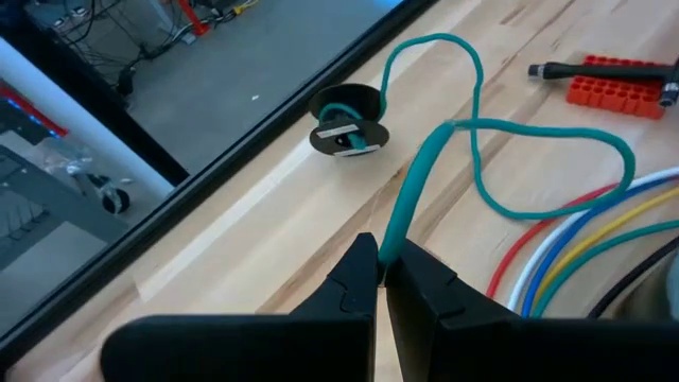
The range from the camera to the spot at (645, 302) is 6.2in.
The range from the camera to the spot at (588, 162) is 9.9in.
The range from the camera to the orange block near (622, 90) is 10.3in.
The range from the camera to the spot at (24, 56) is 36.5in.
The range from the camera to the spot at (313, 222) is 11.6in.
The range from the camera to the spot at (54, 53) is 38.9in.
